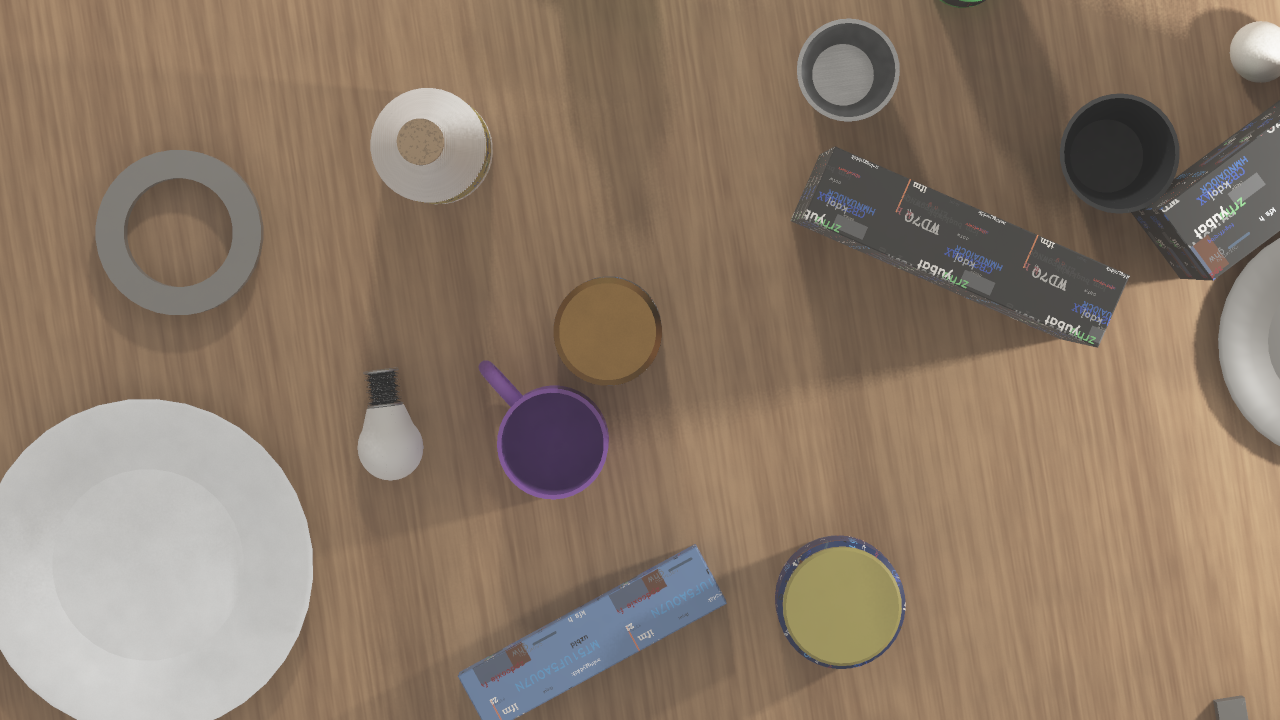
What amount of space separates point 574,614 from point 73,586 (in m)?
0.354

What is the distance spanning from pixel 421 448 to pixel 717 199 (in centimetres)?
27.1

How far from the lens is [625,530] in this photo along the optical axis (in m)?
3.700

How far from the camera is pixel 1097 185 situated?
369.0 centimetres

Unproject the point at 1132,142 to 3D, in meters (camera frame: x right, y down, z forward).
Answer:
(0.344, -0.152, 3.689)

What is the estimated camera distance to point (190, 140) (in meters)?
3.694

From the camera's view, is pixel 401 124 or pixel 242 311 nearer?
pixel 401 124

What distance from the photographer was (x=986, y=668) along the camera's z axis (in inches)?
145.71

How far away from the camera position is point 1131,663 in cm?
370.1

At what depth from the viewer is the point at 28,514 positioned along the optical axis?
3688mm

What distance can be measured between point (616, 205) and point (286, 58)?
9.96 inches

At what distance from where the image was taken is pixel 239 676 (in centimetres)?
368.5

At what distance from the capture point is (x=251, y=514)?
3.691 metres

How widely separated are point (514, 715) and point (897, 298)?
1.299 feet

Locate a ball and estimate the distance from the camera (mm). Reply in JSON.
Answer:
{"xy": [1257, 51], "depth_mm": 3649}

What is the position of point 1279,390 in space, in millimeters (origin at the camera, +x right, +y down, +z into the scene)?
(447, 21, 3690)

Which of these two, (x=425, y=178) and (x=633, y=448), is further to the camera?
(x=633, y=448)
